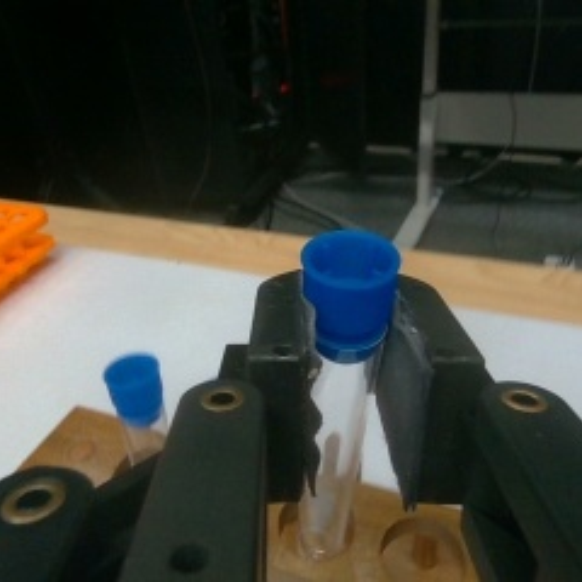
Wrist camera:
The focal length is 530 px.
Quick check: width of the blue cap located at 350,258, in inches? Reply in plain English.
That'd be about 0.5 inches.
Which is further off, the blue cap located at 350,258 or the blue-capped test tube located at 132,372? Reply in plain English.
The blue-capped test tube lies farther out.
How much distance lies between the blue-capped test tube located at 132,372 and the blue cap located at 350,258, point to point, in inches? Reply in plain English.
My estimate is 3.8 inches.
